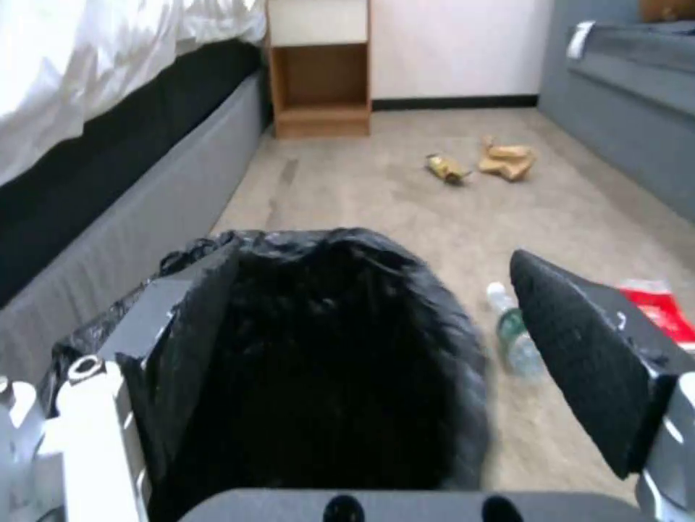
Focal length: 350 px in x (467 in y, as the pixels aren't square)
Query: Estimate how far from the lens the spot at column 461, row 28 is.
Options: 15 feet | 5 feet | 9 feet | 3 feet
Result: 5 feet
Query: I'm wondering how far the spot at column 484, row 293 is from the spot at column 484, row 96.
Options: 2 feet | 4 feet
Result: 4 feet
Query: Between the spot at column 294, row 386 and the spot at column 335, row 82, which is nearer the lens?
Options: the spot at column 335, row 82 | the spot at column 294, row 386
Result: the spot at column 294, row 386
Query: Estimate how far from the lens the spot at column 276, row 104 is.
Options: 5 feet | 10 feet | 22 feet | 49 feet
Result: 5 feet
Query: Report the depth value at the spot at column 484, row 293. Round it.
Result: 2 feet
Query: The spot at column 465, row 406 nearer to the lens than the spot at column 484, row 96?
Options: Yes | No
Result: Yes
